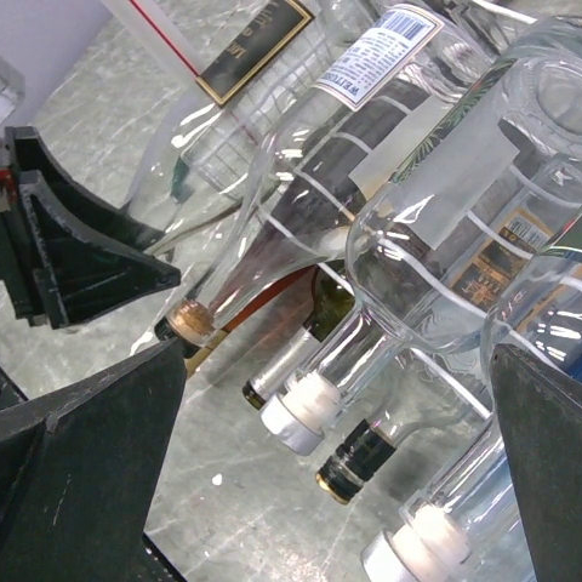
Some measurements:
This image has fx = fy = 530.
Is it wrong to say the black gold-edged label seen at [268, 36] isn't to the left of the white label seen at [389, 43]?
[A] no
[B] yes
-> B
If the wine bottle seen at [551, 121] and the white label seen at [389, 43] traded places in a tray, with the white label seen at [389, 43] moving to where the wine bottle seen at [551, 121] is, which way in the image would the white label seen at [389, 43] move, right or left?
[A] right
[B] left
-> A
A stop to keep the wine bottle seen at [551, 121] from being dragged toward the gripper should go on which side of the wine bottle seen at [551, 121], left or right, in the camera's view?
[A] left
[B] right
-> A
